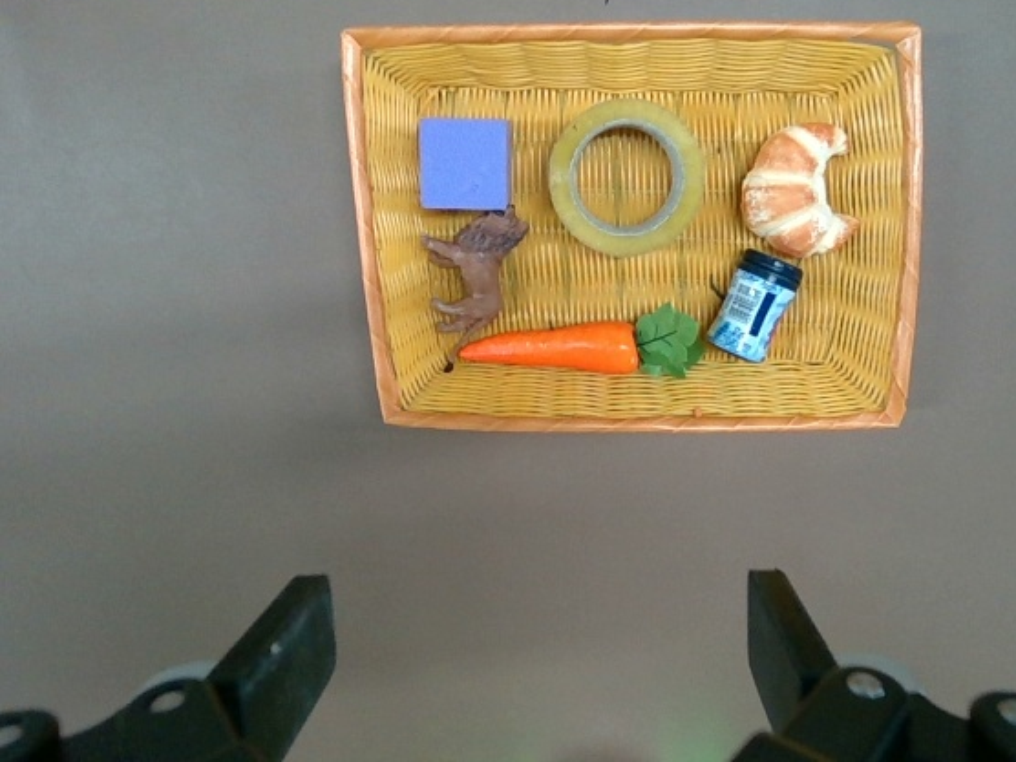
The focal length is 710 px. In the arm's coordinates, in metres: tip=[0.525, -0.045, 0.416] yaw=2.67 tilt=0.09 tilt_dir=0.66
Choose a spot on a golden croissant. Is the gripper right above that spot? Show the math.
Golden croissant: at (786, 200)
Where the gripper would land: (590, 298)
Offset right in the image ≈ 0.142 m
Offset up in the image ≈ 0.077 m
Image right, in the arm's axes = (cos(yaw), sin(yaw)) = (cos(2.67), sin(2.67)) = (-0.891, 0.454)
Image up, in the arm's axes = (-sin(yaw), cos(yaw)) = (-0.454, -0.891)
Move = offset right × image right + offset up × image up = 0.142 × (-0.891, 0.454) + 0.077 × (-0.454, -0.891) = (-0.161, -0.004) m
New position = tip + move = (0.525, -0.045) + (-0.161, -0.004) = (0.364, -0.049) m
Distance to move = √((-0.161)² + (-0.004)²) = 0.161 m
Lined up (within 0.02 m)? 0.161 ≥ 0.02, so no
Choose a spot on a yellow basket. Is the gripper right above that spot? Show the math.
Yellow basket: at (740, 81)
Where the gripper would land: (590, 298)
Offset right in the image ≈ 0.113 m
Offset up in the image ≈ 0.163 m
Image right, in the arm's axes = (cos(yaw), sin(yaw)) = (cos(2.67), sin(2.67)) = (-0.891, 0.454)
Image up, in the arm's axes = (-sin(yaw), cos(yaw)) = (-0.454, -0.891)
Move = offset right × image right + offset up × image up = 0.113 × (-0.891, 0.454) + 0.163 × (-0.454, -0.891) = (-0.175, -0.094) m
New position = tip + move = (0.525, -0.045) + (-0.175, -0.094) = (0.350, -0.139) m
Distance to move = √((-0.175)² + (-0.094)²) = 0.199 m
Lined up (within 0.02 m)? 0.199 ≥ 0.02, so no
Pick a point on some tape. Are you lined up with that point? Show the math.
Tape: at (647, 117)
Where the gripper would land: (590, 298)
Offset right in the image ≈ 0.043 m
Offset up in the image ≈ 0.135 m
Image right, in the arm's axes = (cos(yaw), sin(yaw)) = (cos(2.67), sin(2.67)) = (-0.891, 0.454)
Image up, in the arm's axes = (-sin(yaw), cos(yaw)) = (-0.454, -0.891)
Move = offset right × image right + offset up × image up = 0.043 × (-0.891, 0.454) + 0.135 × (-0.454, -0.891) = (-0.100, -0.101) m
New position = tip + move = (0.525, -0.045) + (-0.100, -0.101) = (0.425, -0.146) m
Distance to move = √((-0.100)² + (-0.101)²) = 0.142 m
Lined up (within 0.02 m)? 0.142 ≥ 0.02, so no
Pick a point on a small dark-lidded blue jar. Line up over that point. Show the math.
Small dark-lidded blue jar: at (764, 285)
Where the gripper would land: (590, 298)
Offset right in the image ≈ 0.129 m
Offset up in the image ≈ 0.015 m
Image right, in the arm's axes = (cos(yaw), sin(yaw)) = (cos(2.67), sin(2.67)) = (-0.891, 0.454)
Image up, in the arm's axes = (-sin(yaw), cos(yaw)) = (-0.454, -0.891)
Move = offset right × image right + offset up × image up = 0.129 × (-0.891, 0.454) + 0.015 × (-0.454, -0.891) = (-0.122, 0.045) m
New position = tip + move = (0.525, -0.045) + (-0.122, 0.045) = (0.403, 0.000) m
Distance to move = √((-0.122)² + 0.045²) = 0.130 m
Lined up to begin with (within 0.02 m)? 0.130 ≥ 0.02, so no
